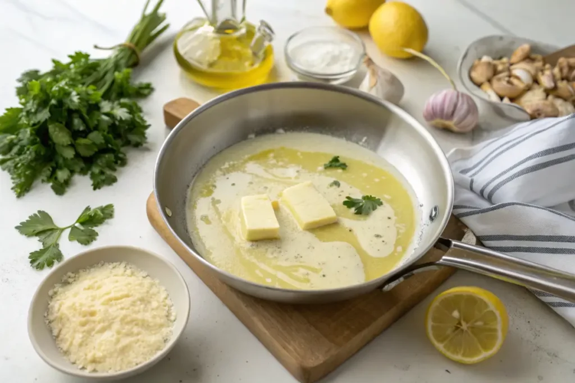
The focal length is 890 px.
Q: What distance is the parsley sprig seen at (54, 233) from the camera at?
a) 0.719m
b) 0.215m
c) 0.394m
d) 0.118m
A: a) 0.719m
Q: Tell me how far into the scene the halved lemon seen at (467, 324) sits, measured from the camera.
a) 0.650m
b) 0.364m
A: a) 0.650m
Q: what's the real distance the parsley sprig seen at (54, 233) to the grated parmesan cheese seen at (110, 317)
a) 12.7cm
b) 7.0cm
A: a) 12.7cm
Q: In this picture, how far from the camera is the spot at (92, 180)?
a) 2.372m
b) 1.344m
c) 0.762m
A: c) 0.762m
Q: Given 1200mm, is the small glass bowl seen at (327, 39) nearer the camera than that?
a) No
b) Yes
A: b) Yes
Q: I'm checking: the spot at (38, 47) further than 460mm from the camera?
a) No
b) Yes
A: b) Yes
